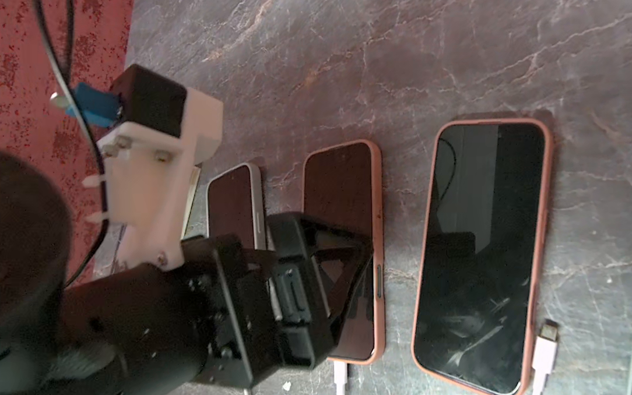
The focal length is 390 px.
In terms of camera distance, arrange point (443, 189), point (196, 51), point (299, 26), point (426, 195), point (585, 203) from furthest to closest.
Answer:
1. point (196, 51)
2. point (299, 26)
3. point (426, 195)
4. point (443, 189)
5. point (585, 203)

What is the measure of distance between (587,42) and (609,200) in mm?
87

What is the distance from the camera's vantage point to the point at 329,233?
8.83 inches

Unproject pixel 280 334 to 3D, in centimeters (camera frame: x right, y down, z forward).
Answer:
(-1.5, 6.1, 19.5)

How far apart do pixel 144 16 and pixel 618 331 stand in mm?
674

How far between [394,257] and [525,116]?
125 mm

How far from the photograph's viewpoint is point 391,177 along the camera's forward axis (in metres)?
0.285

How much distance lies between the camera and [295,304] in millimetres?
192

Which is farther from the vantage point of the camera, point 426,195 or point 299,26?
point 299,26

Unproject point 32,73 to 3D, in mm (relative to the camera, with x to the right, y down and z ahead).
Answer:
(-378, -159, 648)

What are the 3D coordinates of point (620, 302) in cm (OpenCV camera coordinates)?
(15.4, 5.0, 17.0)

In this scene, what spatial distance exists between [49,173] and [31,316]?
62.4cm

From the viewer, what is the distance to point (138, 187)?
0.707ft

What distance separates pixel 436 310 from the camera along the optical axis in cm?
23.6

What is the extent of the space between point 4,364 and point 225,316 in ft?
0.252

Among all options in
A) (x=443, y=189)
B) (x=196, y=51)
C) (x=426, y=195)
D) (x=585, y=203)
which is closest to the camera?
(x=585, y=203)

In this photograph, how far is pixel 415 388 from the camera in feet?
0.817

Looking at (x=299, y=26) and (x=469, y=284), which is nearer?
(x=469, y=284)

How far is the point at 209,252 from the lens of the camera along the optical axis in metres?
0.187

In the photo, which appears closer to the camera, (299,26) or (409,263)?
(409,263)

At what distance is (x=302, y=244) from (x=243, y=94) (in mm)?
277

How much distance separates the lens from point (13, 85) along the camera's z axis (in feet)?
2.084

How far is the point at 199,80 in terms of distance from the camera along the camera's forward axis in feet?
1.642
